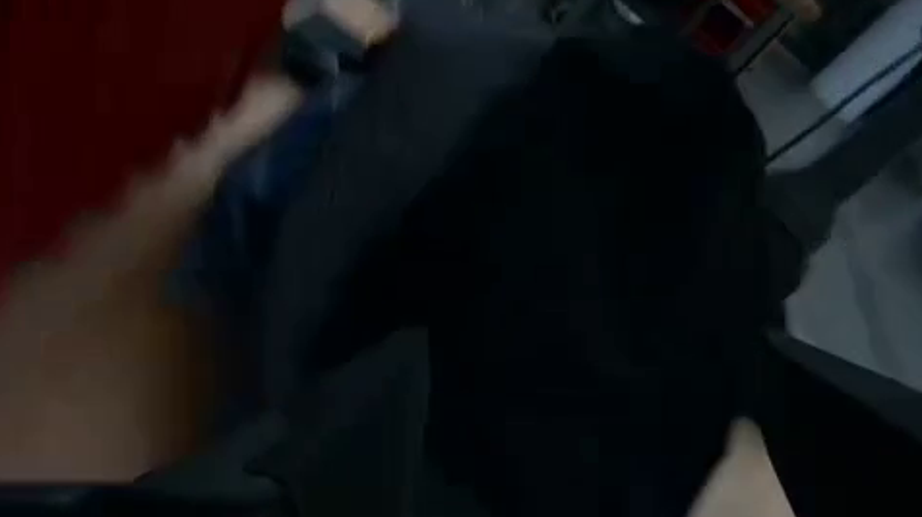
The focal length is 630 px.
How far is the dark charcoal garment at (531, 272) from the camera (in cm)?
25.5
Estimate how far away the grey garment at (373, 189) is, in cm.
25.9
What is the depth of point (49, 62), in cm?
16.5
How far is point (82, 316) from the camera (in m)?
0.272
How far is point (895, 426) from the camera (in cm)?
7.1
